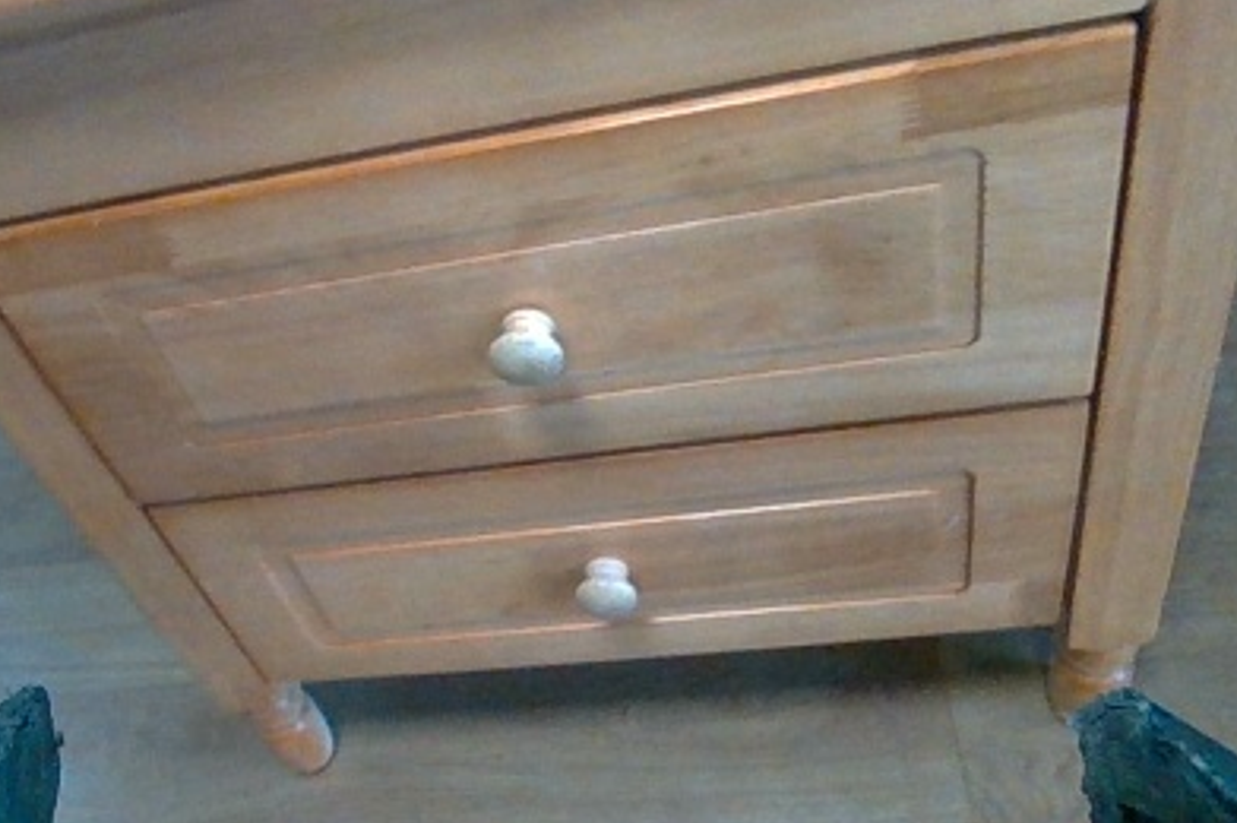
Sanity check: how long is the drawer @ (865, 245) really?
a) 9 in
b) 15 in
b) 15 in
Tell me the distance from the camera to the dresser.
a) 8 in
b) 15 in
b) 15 in
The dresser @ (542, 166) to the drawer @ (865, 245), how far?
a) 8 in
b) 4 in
b) 4 in
